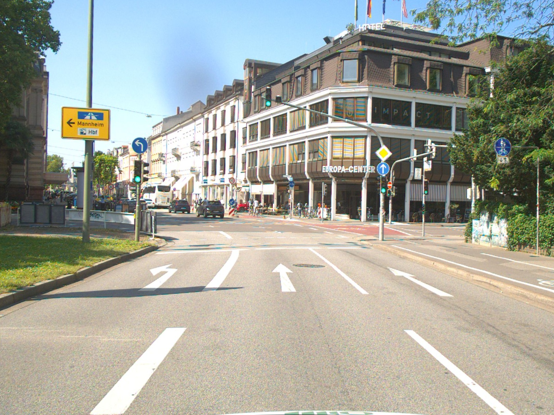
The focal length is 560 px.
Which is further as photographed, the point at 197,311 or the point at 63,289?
the point at 63,289

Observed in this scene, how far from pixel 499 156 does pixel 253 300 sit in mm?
12607

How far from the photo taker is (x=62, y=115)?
728 inches

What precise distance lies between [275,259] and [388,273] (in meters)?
3.86

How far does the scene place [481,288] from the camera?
1147 cm

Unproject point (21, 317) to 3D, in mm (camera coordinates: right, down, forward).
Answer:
(-3449, 1419, 7710)

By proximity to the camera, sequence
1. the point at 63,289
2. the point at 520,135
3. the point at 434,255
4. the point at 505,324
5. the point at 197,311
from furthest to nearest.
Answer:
the point at 520,135 > the point at 434,255 > the point at 63,289 > the point at 197,311 > the point at 505,324

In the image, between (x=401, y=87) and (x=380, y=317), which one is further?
(x=401, y=87)

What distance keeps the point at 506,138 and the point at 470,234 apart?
5001mm

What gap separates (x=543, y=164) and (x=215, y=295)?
14348 millimetres

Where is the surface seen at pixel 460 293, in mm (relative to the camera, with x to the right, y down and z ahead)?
(3518, 1576, 10591)

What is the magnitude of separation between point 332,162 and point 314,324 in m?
43.4

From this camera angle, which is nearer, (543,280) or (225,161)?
(543,280)

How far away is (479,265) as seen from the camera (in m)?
14.7

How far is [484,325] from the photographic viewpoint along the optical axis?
7572 mm

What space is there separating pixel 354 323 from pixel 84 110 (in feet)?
46.6

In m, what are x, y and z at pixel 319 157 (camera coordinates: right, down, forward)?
(3.99, -4.53, 52.45)

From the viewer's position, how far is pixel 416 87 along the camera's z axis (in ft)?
168

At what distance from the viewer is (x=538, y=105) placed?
19.4 m

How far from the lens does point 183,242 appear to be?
24180 millimetres

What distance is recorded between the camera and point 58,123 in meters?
18.4

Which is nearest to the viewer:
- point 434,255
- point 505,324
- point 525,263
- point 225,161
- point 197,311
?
point 505,324

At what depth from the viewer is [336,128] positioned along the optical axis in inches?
1949
